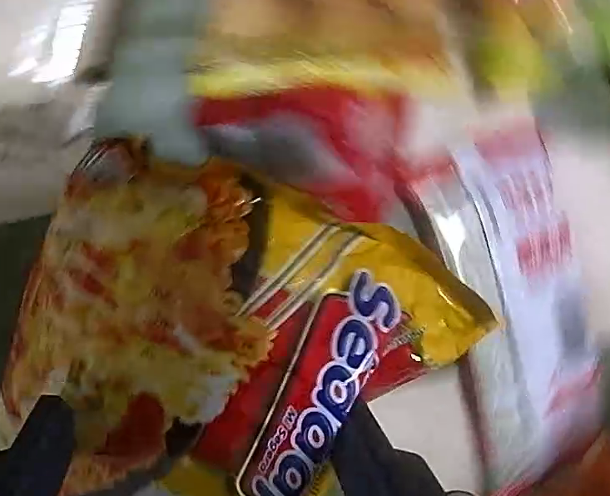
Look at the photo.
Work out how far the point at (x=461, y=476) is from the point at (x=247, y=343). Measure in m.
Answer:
roughly 0.12 m
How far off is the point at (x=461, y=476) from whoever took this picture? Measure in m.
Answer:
roughly 0.17 m
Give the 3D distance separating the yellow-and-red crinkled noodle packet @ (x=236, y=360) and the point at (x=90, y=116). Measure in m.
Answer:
roughly 0.08 m
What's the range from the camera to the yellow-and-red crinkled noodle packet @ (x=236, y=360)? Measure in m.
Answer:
roughly 0.09 m
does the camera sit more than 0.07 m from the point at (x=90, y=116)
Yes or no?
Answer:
yes
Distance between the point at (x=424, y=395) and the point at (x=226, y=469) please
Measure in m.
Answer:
roughly 0.09 m
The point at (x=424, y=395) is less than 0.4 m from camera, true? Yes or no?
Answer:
yes
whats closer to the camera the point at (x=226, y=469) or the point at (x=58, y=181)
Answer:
the point at (x=226, y=469)
